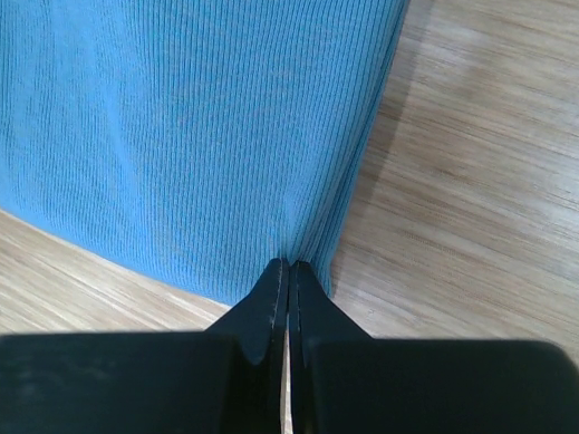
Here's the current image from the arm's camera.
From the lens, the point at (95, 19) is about 146 mm away.
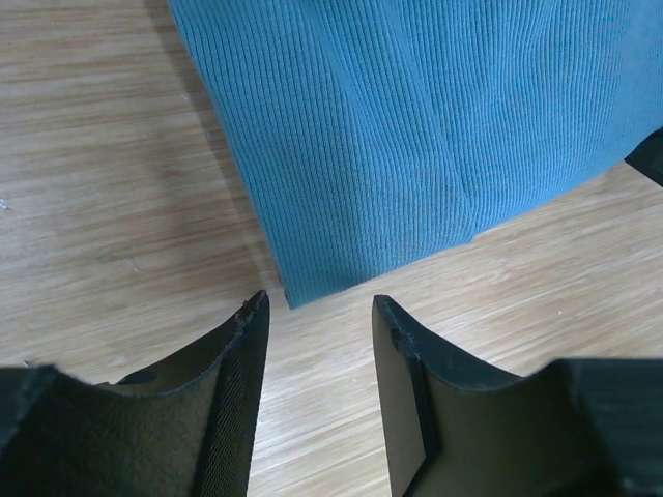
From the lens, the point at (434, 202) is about 134 mm away.
